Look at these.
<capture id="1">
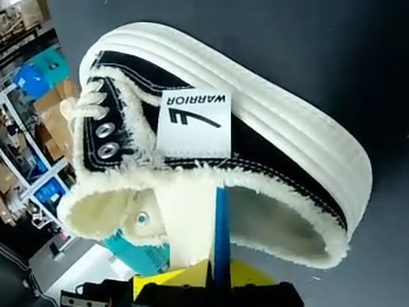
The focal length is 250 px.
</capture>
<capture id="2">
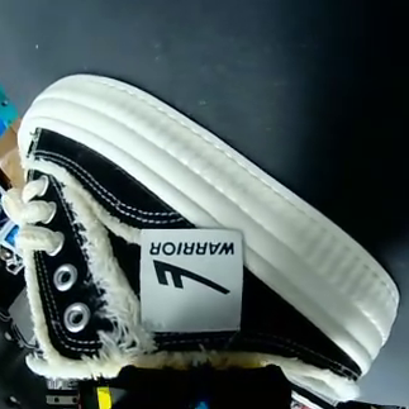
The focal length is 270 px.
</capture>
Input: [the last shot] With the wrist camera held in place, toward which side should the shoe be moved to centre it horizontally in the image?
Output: right
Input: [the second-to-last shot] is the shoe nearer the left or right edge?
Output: right
